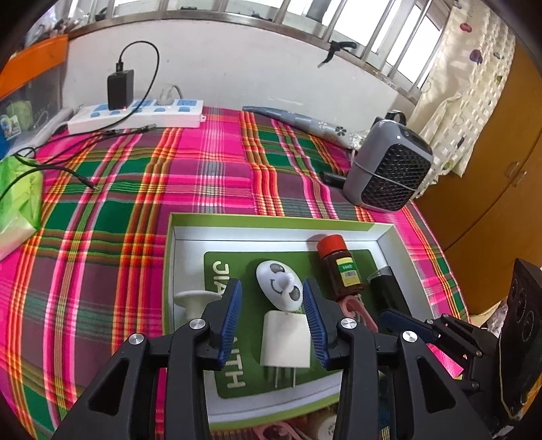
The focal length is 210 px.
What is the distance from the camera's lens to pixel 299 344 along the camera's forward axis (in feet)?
0.411

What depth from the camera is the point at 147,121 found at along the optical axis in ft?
0.822

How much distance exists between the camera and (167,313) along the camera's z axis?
10.7 centimetres

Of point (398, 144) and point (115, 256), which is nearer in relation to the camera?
point (115, 256)

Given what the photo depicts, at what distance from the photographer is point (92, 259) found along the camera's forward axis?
0.127m

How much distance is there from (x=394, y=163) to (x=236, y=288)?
230 millimetres

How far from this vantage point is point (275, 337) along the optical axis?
124 mm

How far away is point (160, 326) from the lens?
0.122 m

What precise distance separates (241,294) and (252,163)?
19.8cm

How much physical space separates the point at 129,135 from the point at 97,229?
179 millimetres

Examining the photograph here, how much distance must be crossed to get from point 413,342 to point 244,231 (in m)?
0.146

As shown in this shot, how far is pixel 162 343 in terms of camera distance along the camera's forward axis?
0.221ft

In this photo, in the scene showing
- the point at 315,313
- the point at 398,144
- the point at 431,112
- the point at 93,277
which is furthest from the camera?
the point at 431,112

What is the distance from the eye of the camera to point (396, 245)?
0.704 ft

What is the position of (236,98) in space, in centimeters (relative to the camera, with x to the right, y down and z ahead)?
(-8.5, -33.5, 45.0)

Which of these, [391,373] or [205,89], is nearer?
[391,373]

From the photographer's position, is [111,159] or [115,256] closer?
[115,256]

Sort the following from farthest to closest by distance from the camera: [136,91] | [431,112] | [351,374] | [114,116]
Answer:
1. [431,112]
2. [136,91]
3. [114,116]
4. [351,374]

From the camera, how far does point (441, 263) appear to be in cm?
27.8

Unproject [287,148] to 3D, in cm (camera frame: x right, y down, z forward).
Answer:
(2.7, -13.6, 32.7)

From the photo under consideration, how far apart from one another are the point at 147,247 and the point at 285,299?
0.119 meters

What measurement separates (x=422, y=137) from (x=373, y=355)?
0.663m

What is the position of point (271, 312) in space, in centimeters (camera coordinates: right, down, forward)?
(0.1, 5.6, 13.5)
